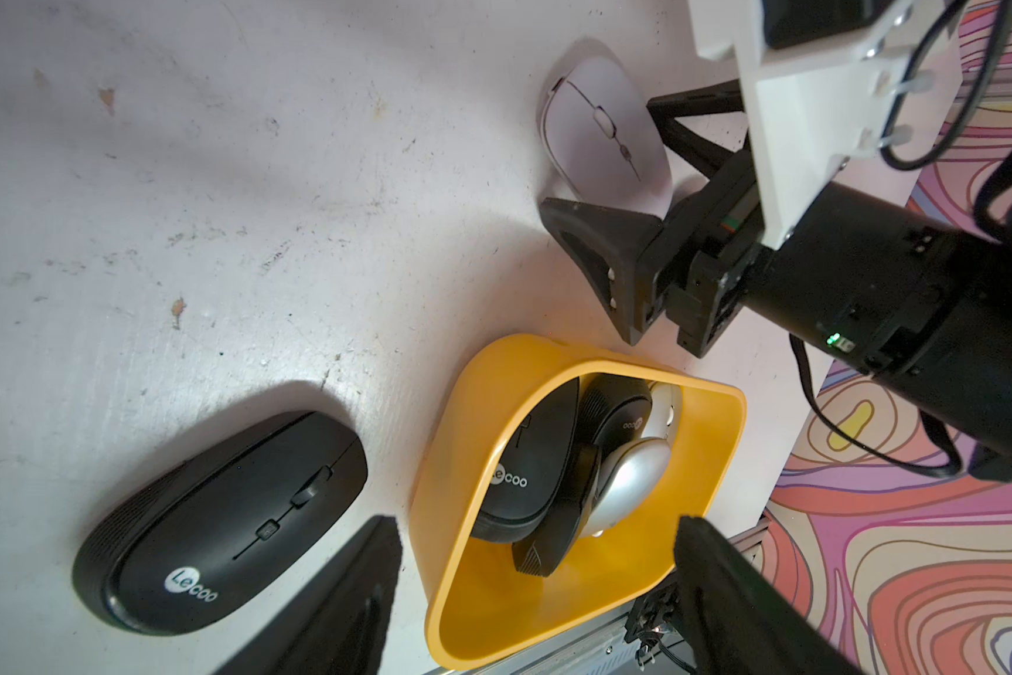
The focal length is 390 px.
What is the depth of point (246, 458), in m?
0.149
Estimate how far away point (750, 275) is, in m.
0.169
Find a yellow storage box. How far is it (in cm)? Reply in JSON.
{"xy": [495, 610], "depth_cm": 22.9}
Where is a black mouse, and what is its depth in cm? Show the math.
Location: (198, 541)
Edges: (182, 464), (266, 586)
Span in the image = √((266 - 182)² + (586 - 464)²) = 148 px
Physical span ≈ 5.8 cm
Distance = focal length × physical span / span in the image = 390 × 5.8 / 148 = 15.3 cm
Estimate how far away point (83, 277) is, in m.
0.123
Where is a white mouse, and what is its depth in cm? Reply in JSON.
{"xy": [600, 136], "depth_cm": 20.6}
